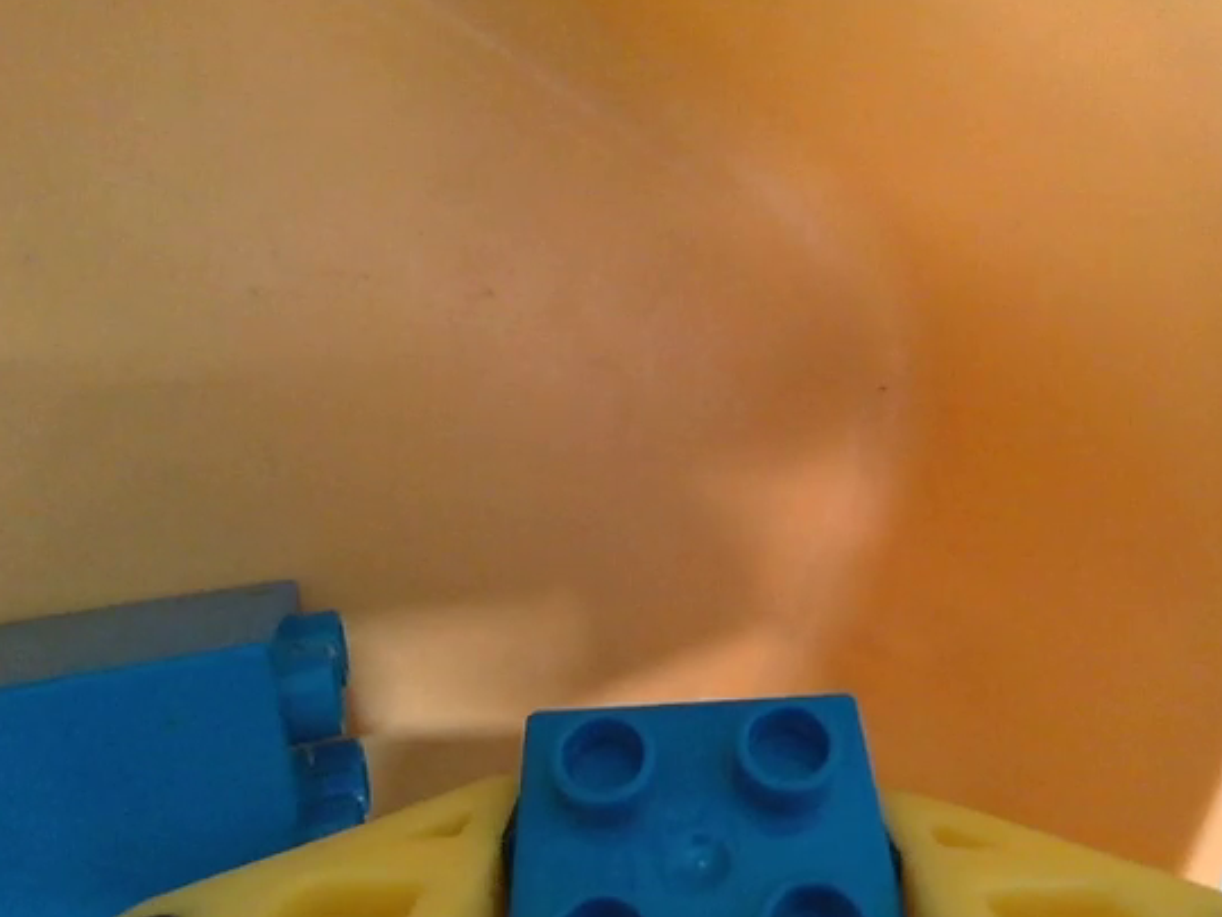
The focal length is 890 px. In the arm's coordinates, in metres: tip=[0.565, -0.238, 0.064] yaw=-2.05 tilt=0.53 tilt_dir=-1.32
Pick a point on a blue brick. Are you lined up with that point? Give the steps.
Blue brick: at (702, 872)
Where the gripper would land: (705, 830)
Gap right in the image: about -0.008 m
Gap up in the image: about 0.006 m (measured in the arm's xy plane; from this camera angle, the point appears below the landing spot)
Image right, in the arm's axes = (cos(yaw), sin(yaw)) = (cos(-2.05), sin(-2.05)) = (-0.461, -0.887)
Image up, in the arm's axes = (-sin(yaw), cos(yaw)) = (0.887, -0.461)
Move = gap right * image right + gap up * image up = -0.008 * (-0.461, -0.887) + 0.006 * (0.887, -0.461) = (0.009, 0.004) m
Goal = tip + move = (0.565, -0.238) + (0.009, 0.004) = (0.574, -0.234) m
Length of the move = sqrt(0.009^2 + 0.004^2) = 0.010 m
Lined up (within 0.02 m)? 0.010 < 0.02, so yes
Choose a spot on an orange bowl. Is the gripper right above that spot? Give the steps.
Orange bowl: at (668, 295)
Where the gripper would land: (705, 830)
Gap right in the image: about 0.010 m (measured in the arm's xy plane; from this camera angle, the point appears left of the landing spot)
Gap up in the image: about 0.059 m
Image right, in the arm's axes = (cos(yaw), sin(yaw)) = (cos(-2.05), sin(-2.05)) = (-0.461, -0.887)
Image up, in the arm's axes = (-sin(yaw), cos(yaw)) = (0.887, -0.461)
Move = gap right * image right + gap up * image up = 0.010 * (-0.461, -0.887) + 0.059 * (0.887, -0.461) = (0.048, -0.036) m
Goal = tip + move = (0.565, -0.238) + (0.048, -0.036) = (0.613, -0.274) m
Length of the move = sqrt(0.048^2 + (-0.036)^2) = 0.060 m
Lined up (within 0.02 m)? 0.060 >= 0.02, so no
